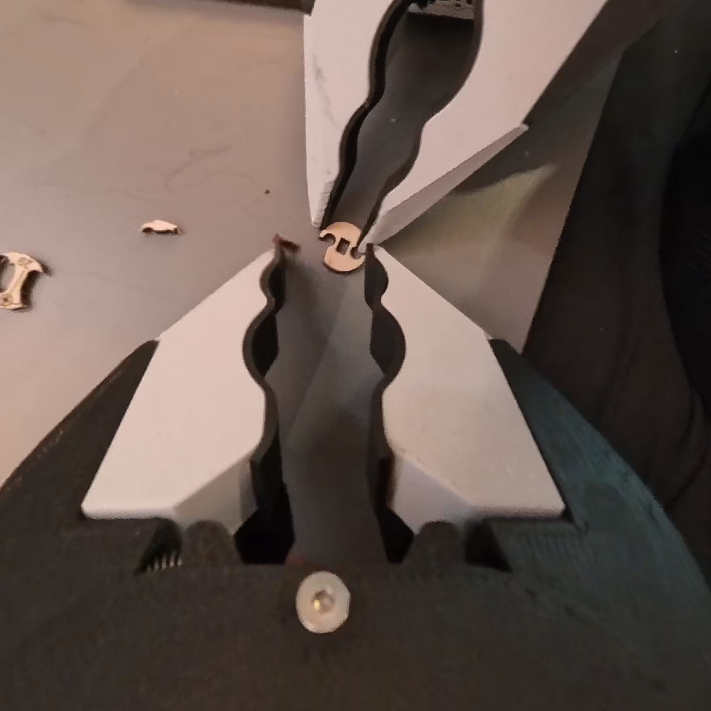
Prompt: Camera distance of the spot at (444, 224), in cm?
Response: Looks like 17 cm.

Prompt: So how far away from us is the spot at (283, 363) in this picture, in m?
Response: It's 0.15 m away.

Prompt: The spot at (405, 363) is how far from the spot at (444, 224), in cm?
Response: About 10 cm, straight-line.

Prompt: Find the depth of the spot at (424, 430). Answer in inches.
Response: About 3 in from the camera.

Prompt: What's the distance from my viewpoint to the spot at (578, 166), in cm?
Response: It's roughly 18 cm from the lens.

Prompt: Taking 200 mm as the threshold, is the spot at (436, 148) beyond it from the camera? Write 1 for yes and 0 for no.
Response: 0

